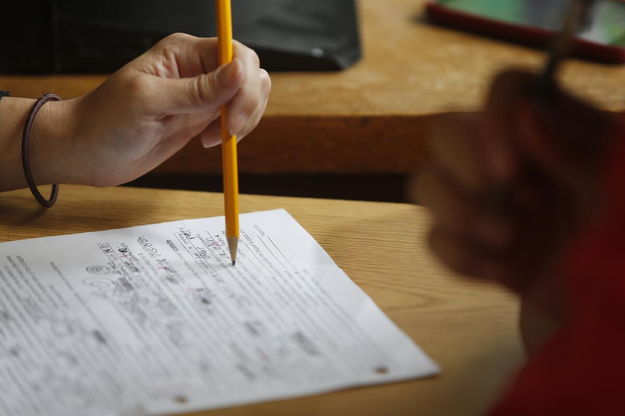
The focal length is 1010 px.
### Distance of the thin bangle bracelet @ <25, 153> from the lens? Answer in m. A rough figure will do. Number only.
0.53

### how long is the thin bangle bracelet @ <25, 153> actually, not in the image
Answer in m. A rough figure will do. Number only.
0.06

